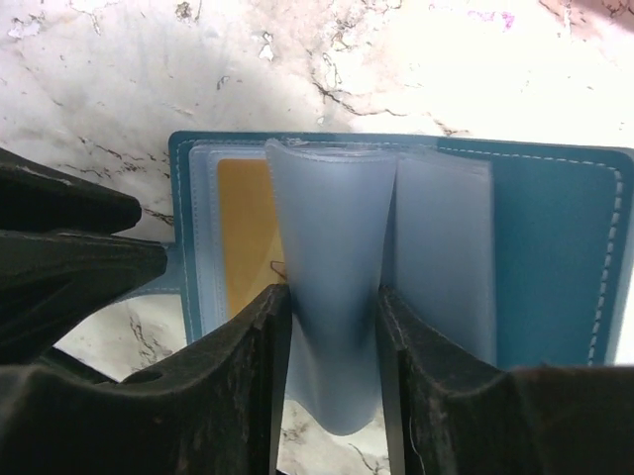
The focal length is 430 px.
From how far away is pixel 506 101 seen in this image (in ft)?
0.444

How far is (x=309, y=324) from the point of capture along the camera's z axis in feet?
0.439

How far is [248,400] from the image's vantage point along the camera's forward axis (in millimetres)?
78

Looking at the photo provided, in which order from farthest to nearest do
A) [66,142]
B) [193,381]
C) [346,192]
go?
1. [66,142]
2. [346,192]
3. [193,381]

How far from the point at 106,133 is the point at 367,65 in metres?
0.097

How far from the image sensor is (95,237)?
0.417ft

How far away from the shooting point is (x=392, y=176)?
12.3cm

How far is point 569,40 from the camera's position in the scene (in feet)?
0.419

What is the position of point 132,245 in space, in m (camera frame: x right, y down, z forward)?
(-0.056, 0.003, 0.134)

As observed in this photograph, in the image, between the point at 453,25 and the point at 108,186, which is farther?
the point at 108,186

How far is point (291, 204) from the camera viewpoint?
0.124m

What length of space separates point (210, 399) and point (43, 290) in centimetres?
7.8

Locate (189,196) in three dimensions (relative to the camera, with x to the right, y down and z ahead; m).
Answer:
(-0.044, -0.014, 0.154)

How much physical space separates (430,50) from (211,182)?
84 millimetres

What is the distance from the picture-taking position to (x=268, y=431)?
0.316 feet

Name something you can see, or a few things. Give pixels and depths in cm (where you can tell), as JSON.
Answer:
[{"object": "gold card", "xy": [246, 237], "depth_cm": 15.1}, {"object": "clear pocket sleeve", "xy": [337, 247]}]

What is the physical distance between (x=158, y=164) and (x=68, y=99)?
3.9cm

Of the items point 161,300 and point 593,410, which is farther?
point 161,300
